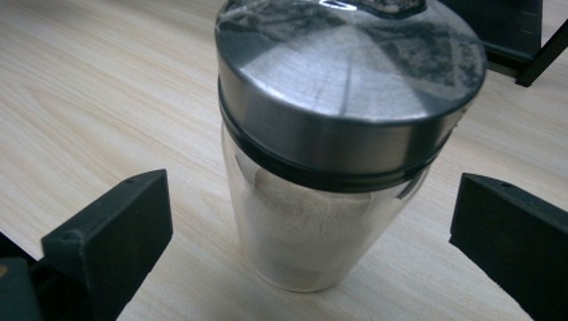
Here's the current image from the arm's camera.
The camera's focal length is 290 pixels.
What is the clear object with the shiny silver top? It is a shaker-style jar with a metal lid.
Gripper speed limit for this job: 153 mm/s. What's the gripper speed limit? 153 mm/s
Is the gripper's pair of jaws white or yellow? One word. Black
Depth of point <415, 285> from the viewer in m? Approximately 0.135 m
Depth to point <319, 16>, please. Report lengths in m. Approximately 0.062 m
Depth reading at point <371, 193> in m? Approximately 0.062 m
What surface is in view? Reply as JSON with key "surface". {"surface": "light wood-grain tabletop"}
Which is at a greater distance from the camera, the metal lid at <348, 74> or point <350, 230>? Point <350, 230>
